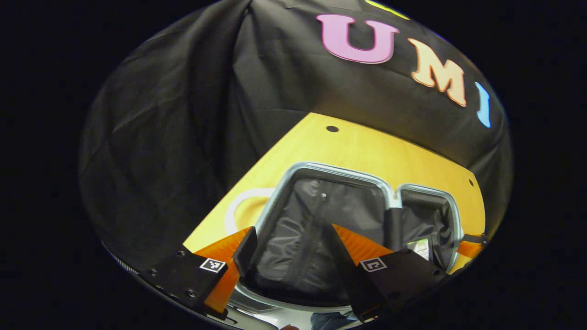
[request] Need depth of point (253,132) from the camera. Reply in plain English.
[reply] From the look of it, point (253,132) is 30.2 in from the camera.
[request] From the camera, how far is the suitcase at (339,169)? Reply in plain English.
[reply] The camera is separated from the suitcase at (339,169) by 11.3 in.
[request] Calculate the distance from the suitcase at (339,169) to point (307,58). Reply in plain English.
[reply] The straight-line distance between the suitcase at (339,169) and point (307,58) is 21.5 in.
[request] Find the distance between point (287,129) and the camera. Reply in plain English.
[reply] Measured from the camera, point (287,129) is 29.6 in away.
